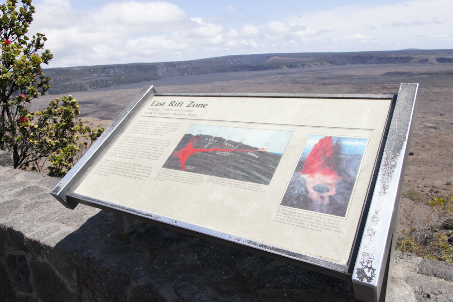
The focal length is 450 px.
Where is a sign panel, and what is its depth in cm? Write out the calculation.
Location: (249, 166)
Endpoints: (95, 162), (372, 171)
Apparent size = sqrt((372 - 95)**2 + (171 - 162)**2) = 277 px
True size ~ 95.0 cm
Depth = focal length * true size / apparent size = 450 * 95.0 / 277 = 154.3 cm
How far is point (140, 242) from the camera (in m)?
1.898
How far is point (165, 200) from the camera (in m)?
1.560
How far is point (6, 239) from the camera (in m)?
2.091
